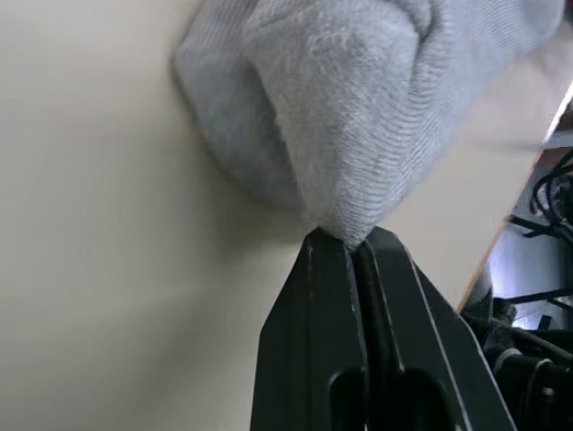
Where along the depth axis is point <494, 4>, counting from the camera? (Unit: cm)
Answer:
approx. 12 cm
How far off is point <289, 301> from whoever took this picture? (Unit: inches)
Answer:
approx. 3 in
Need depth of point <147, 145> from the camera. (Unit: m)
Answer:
approx. 0.09 m
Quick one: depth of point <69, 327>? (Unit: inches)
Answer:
approx. 3 in
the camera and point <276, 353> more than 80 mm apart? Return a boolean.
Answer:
false
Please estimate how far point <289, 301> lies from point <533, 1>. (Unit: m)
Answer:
approx. 0.14 m
